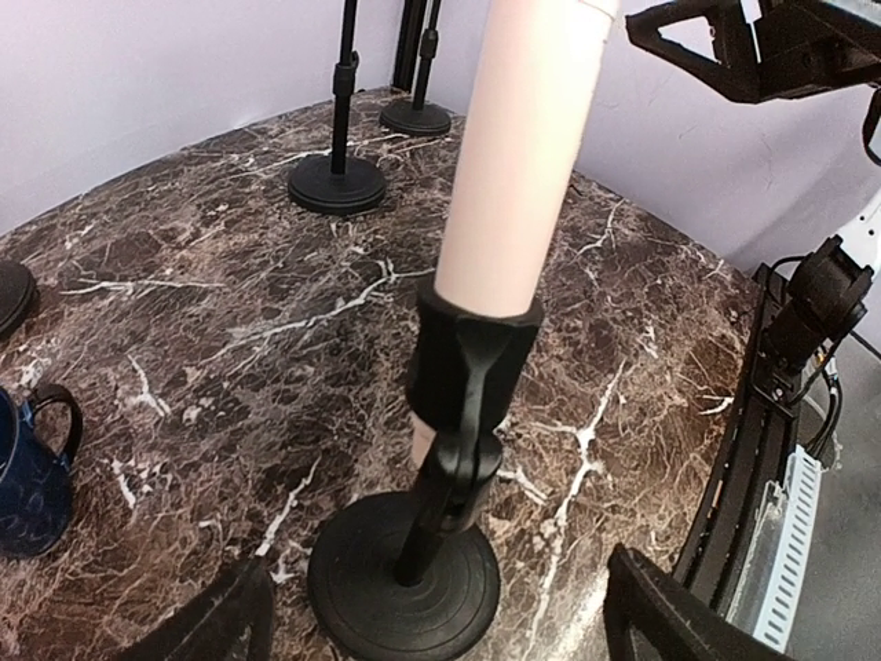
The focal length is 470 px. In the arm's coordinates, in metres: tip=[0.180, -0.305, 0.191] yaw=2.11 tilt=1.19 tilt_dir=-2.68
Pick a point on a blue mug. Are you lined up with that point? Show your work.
Blue mug: at (35, 474)
Going straight down, the gripper lands at: (380, 649)
Offset right in the picture ≈ -0.204 m
Offset up in the picture ≈ 0.051 m
Picture right, in the arm's axes = (cos(yaw), sin(yaw)) = (cos(2.11), sin(2.11)) = (-0.513, 0.858)
Picture up, in the arm's axes = (-sin(yaw), cos(yaw)) = (-0.858, -0.513)
Move = offset right × picture right + offset up × picture up = -0.204 × (-0.513, 0.858) + 0.051 × (-0.858, -0.513) = (0.061, -0.201) m
Target = tip + move = (0.180, -0.305) + (0.061, -0.201) = (0.241, -0.506) m
Length of the move = √(0.061² + (-0.201)²) = 0.210 m
Lined up (within 0.02 m)? 0.210 ≥ 0.02, so no
